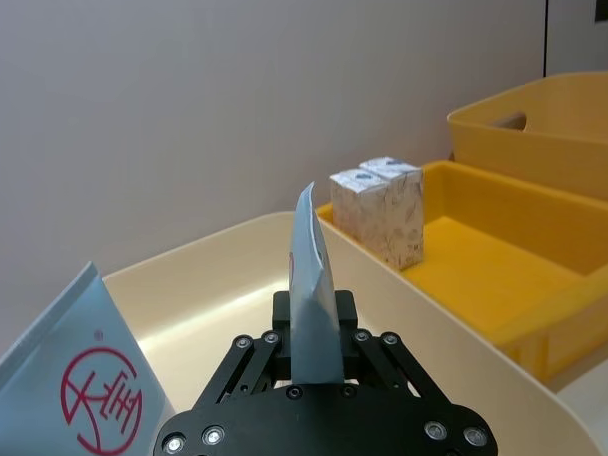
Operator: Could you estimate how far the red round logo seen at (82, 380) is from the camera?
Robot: 13.2 cm
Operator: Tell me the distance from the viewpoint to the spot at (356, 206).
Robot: 35.0 cm
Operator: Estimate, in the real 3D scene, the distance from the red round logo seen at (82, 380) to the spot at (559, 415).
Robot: 18.7 cm
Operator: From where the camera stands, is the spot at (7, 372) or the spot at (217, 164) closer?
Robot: the spot at (7, 372)
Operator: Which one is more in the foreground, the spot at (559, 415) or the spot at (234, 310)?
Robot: the spot at (559, 415)
